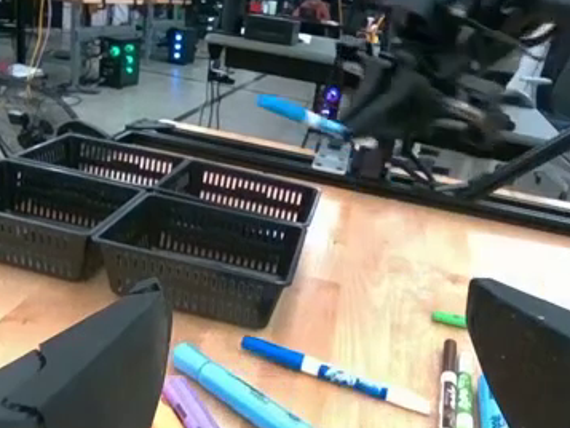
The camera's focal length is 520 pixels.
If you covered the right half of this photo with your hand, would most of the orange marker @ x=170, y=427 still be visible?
Yes
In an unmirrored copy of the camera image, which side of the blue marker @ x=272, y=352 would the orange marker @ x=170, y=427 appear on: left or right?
Left
